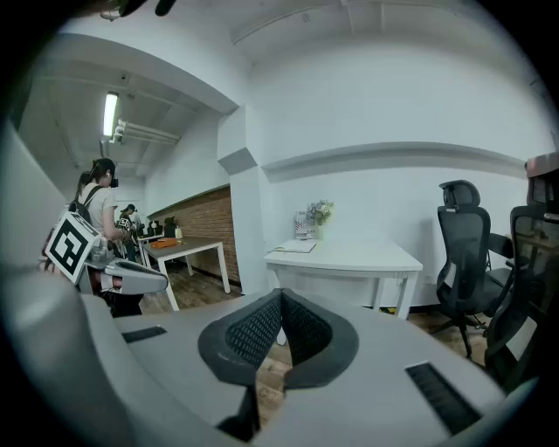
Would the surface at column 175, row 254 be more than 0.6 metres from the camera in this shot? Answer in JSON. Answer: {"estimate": true}
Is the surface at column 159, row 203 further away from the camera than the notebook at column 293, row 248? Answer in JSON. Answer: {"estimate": true}
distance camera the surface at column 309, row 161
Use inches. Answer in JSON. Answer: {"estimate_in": 45.4}
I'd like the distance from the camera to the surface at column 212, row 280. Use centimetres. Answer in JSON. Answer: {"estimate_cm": 196.3}
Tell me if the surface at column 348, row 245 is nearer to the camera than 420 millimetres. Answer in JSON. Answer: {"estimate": false}
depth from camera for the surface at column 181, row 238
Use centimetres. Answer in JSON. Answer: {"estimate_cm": 187.9}
